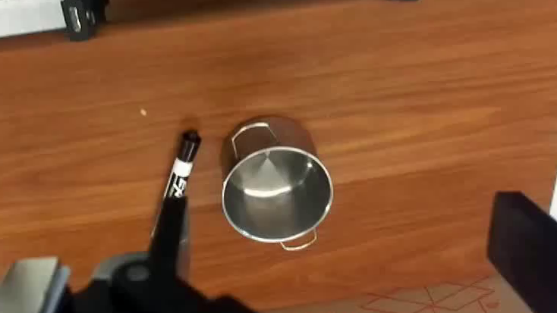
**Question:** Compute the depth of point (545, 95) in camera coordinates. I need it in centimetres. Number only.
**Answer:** 54.2

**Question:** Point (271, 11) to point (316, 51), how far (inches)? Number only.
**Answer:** 2.1

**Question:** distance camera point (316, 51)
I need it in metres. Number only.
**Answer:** 0.483

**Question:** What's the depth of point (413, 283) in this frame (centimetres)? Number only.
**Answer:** 63.3

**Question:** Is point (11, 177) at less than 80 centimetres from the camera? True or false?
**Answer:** true

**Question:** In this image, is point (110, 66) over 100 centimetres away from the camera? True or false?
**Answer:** false

